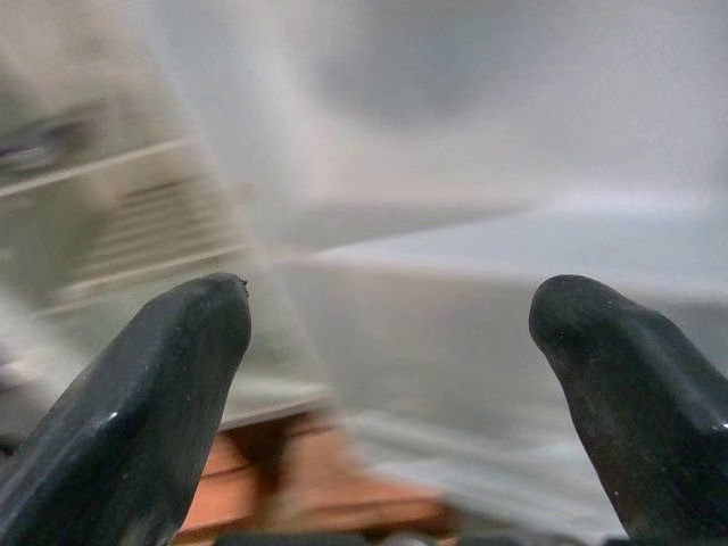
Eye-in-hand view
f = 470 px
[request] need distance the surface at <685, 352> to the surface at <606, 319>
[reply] about 0.5 inches
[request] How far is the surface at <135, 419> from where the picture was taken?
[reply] about 2.3 inches
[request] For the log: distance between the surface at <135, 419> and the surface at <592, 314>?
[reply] about 2.9 inches
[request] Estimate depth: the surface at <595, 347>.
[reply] about 3.2 inches
